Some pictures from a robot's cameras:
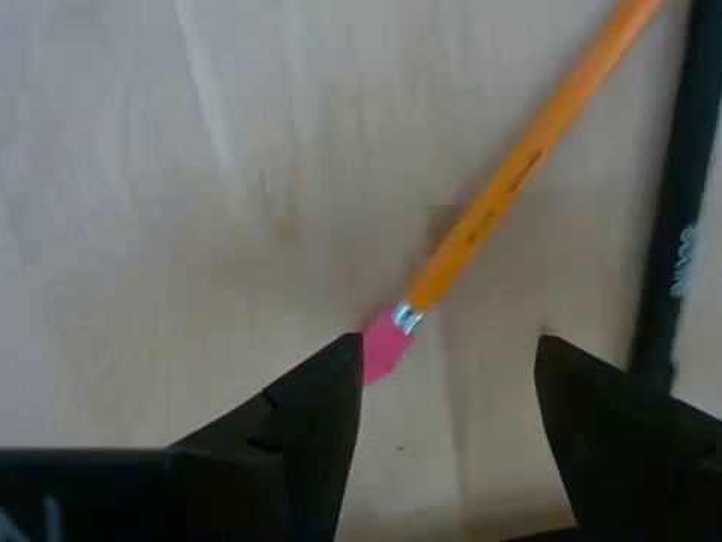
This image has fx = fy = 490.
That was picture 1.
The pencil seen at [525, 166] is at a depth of 11.0 centimetres.
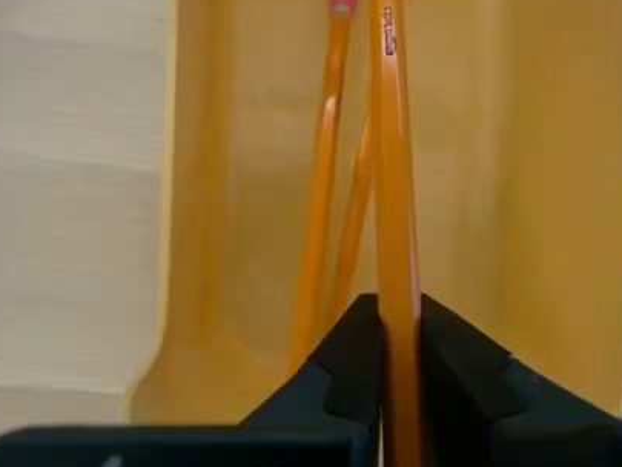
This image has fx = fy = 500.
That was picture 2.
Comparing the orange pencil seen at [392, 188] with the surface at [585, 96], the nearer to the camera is the orange pencil seen at [392, 188].
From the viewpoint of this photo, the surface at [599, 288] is 14.7 centimetres away.
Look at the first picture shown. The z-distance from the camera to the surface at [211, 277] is 12.2 centimetres.
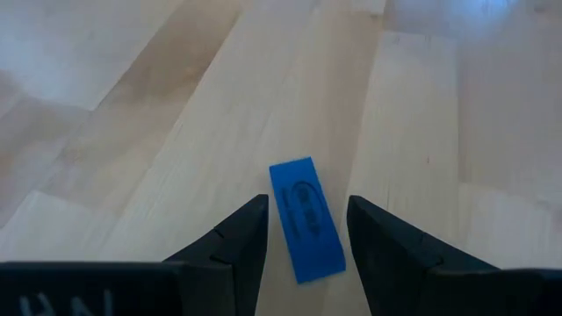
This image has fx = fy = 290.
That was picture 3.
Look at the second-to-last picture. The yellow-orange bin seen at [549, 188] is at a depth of 17.3 centimetres.
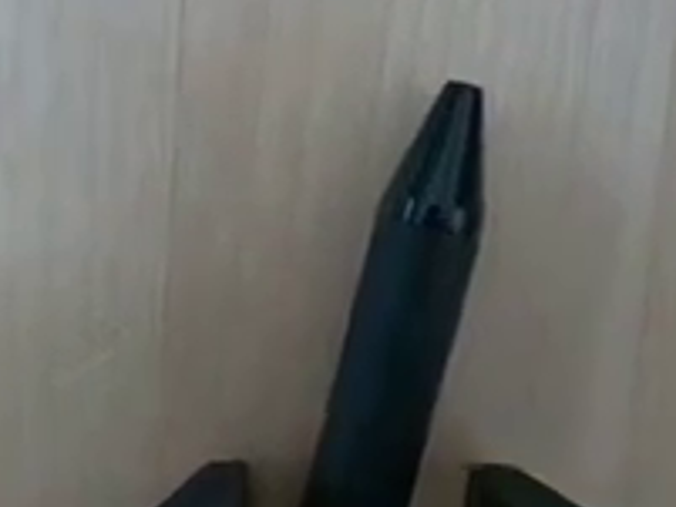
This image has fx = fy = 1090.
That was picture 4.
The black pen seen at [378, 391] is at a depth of 10.1 centimetres.
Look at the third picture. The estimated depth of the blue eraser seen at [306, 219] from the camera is 11.9 centimetres.
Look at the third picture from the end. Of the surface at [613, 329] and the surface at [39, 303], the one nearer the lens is the surface at [613, 329].
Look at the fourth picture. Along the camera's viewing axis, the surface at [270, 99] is 10.1 centimetres out.
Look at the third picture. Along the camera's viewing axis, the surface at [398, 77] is 16.0 centimetres out.
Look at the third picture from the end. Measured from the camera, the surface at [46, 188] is 20.7 centimetres away.
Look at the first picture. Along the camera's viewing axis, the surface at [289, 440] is 6.3 centimetres out.
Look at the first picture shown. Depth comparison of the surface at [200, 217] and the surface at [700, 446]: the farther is the surface at [200, 217].
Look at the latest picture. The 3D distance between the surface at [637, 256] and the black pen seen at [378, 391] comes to 2.8 centimetres.
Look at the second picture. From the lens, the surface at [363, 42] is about 20.1 centimetres away.
